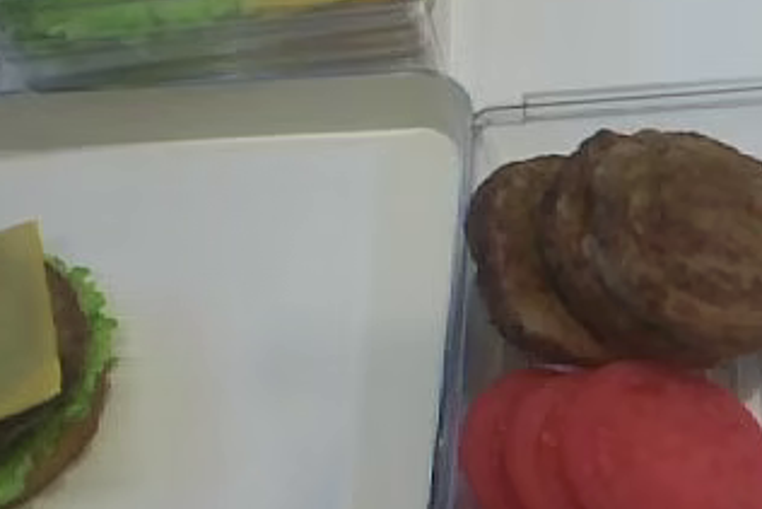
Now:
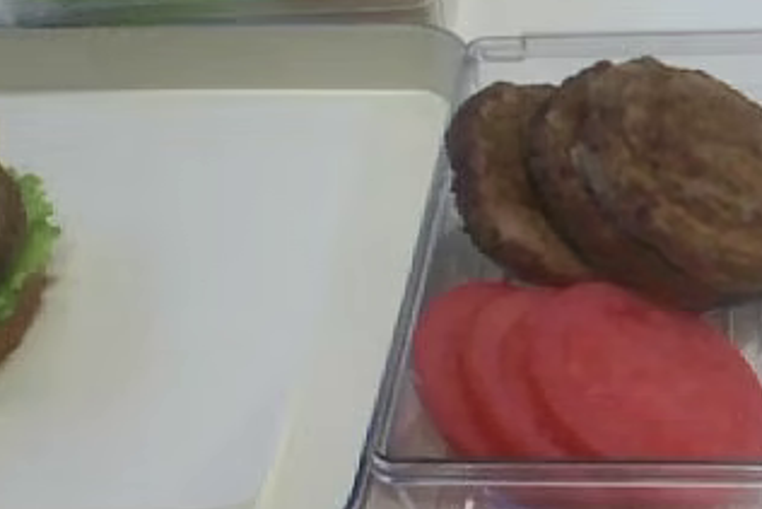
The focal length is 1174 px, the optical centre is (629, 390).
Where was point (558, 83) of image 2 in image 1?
[562, 156]
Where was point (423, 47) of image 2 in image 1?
[426, 89]
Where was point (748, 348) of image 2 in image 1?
[755, 398]
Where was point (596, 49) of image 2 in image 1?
[594, 109]
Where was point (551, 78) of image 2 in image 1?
[554, 148]
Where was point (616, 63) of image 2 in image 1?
[615, 137]
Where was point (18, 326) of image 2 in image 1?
[92, 417]
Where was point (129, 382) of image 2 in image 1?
[200, 464]
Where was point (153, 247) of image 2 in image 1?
[198, 319]
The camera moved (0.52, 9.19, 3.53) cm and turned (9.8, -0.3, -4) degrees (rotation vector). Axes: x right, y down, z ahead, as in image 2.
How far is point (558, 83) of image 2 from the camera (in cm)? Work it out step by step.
Match in image 1: (562, 156)
Lens distortion: small
With the camera's turn undone = (562, 156) rotated by (-9.8, 0.3, 4) degrees = (579, 356)
Disparity in y = 356 - 83 = 273 px
Pixels from centre = 356 - 390 = -34 px
Depth = (focal length * move down - pixels from centre * move ahead) / disparity = (1174 * 9.19 - (-34) * 3.53) / 273 = (10789.06 - (-120.02)) / 273 = 10909.08 / 273 = 40.0 cm
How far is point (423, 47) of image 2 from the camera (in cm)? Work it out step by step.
Match in image 1: (426, 89)
Lens distortion: small
With the camera's turn undone = (426, 89) rotated by (-9.8, 0.3, 4) degrees = (452, 283)
Disparity in y = 283 - 47 = 236 px
Pixels from centre = 283 - 390 = -107 px
Depth = (focal length * move down - pixels from centre * move ahead) / disparity = (1174 * 9.19 - (-107) * 3.53) / 236 = (10789.06 - (-377.71)) / 236 = 11166.77 / 236 = 47.3 cm
